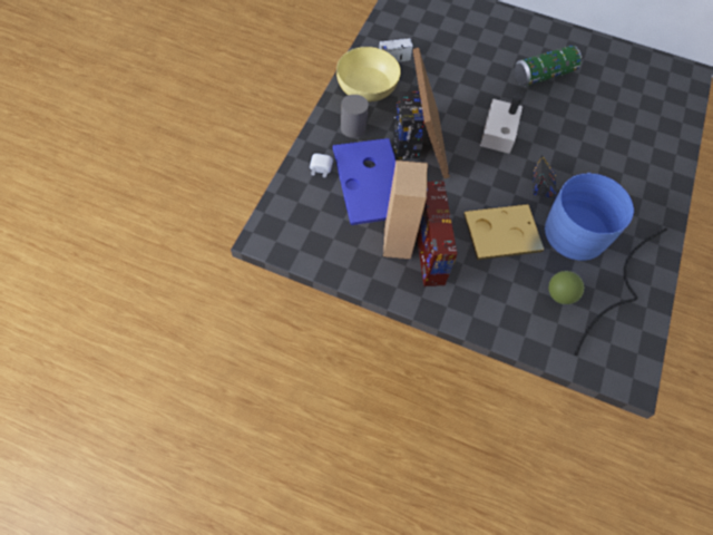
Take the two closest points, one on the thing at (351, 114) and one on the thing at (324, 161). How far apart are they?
0.07 m
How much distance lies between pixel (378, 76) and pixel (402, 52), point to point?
0.08 m
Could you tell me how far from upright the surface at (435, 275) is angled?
0°
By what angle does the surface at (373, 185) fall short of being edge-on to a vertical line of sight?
90°
